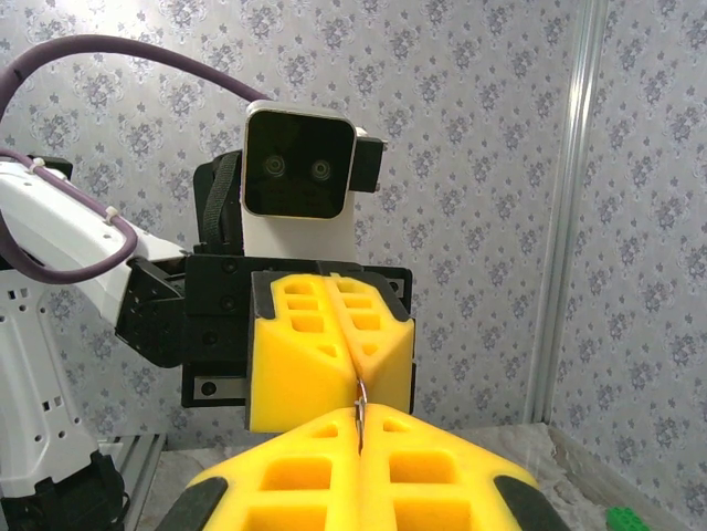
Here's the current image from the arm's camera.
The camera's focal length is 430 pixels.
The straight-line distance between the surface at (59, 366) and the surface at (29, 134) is 410 millimeters.
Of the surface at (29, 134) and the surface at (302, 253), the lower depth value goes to the surface at (302, 253).
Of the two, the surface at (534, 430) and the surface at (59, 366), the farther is the surface at (534, 430).
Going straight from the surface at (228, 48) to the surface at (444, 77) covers 367 millimeters.
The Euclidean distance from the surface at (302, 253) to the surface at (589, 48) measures 842 millimeters.
